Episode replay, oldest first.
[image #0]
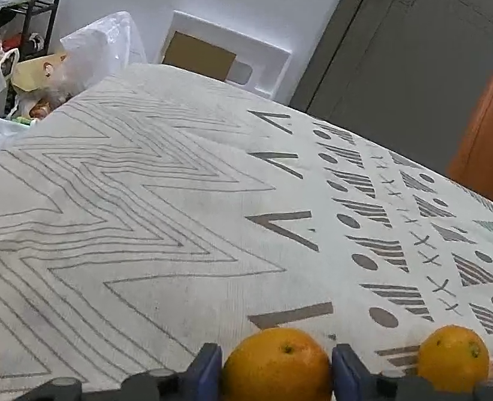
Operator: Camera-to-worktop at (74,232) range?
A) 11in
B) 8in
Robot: B
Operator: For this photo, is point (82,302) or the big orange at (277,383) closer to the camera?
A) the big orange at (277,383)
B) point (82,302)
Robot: A
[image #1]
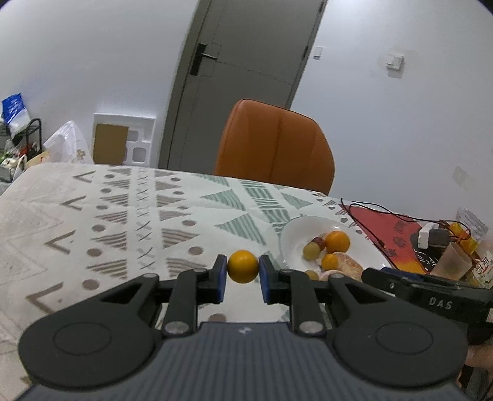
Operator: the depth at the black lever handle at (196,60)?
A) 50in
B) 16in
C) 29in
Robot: A
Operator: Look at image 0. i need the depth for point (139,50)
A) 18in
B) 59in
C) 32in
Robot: B
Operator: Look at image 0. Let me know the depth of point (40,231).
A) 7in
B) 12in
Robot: A
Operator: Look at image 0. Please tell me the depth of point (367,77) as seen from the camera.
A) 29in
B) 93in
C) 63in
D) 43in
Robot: C
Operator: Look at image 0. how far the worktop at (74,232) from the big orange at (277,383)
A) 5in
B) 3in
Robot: A
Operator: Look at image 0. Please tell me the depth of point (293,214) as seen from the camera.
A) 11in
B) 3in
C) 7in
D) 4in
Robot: A
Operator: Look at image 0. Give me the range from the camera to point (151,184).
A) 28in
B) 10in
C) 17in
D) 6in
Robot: B
